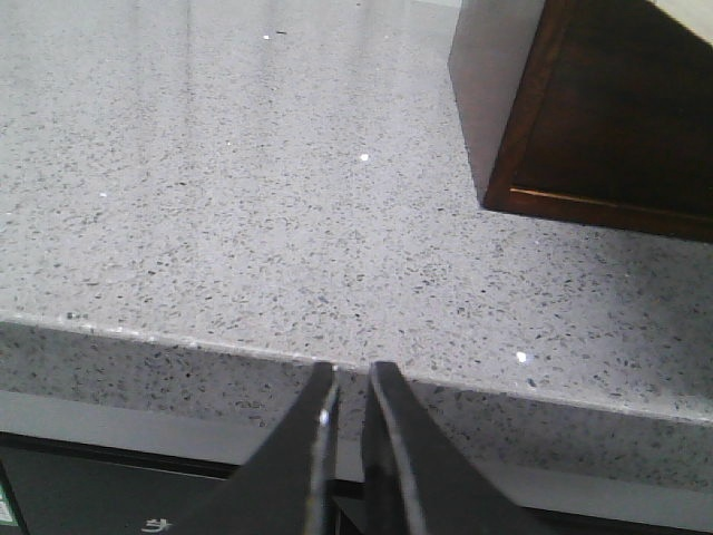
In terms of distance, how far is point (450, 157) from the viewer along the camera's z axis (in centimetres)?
33.8

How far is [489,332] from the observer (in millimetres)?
215

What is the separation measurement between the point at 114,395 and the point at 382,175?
0.174 meters

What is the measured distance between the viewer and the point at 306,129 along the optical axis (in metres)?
0.348

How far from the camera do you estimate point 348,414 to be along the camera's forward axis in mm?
206

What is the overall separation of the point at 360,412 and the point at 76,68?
32.2 centimetres

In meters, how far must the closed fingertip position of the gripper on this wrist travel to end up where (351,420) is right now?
0.097

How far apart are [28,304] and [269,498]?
17.3cm

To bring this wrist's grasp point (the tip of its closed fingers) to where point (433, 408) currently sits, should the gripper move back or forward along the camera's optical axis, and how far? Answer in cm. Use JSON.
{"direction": "forward", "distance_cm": 8.2}

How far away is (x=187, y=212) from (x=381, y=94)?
0.211 metres

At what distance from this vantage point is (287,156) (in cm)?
31.5

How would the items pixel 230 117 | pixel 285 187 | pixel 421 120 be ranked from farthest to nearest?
pixel 421 120
pixel 230 117
pixel 285 187

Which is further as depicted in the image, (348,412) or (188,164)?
(188,164)

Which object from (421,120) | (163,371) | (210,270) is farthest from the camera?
(421,120)

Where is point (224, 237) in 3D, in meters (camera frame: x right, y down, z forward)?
(-0.059, -0.003, 0.245)

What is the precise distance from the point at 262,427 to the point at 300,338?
4.3cm

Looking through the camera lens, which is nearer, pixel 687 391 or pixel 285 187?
pixel 687 391

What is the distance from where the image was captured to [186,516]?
6.2 cm

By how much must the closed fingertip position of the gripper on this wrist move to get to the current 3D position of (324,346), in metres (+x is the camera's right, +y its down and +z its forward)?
(-0.011, 0.004, 0.084)

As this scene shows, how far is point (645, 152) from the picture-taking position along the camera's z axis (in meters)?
0.259

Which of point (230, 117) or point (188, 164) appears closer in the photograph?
point (188, 164)

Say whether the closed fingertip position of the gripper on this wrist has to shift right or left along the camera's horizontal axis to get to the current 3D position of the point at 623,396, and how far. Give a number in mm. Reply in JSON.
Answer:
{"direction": "right", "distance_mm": 95}

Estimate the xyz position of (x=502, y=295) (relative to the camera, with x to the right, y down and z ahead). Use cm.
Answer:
(6.2, 2.1, 23.3)

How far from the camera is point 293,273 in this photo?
0.230m

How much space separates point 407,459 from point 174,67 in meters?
0.396

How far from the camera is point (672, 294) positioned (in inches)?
9.76

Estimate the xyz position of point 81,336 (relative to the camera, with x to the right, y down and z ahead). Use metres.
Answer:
(-0.097, 0.032, 0.195)
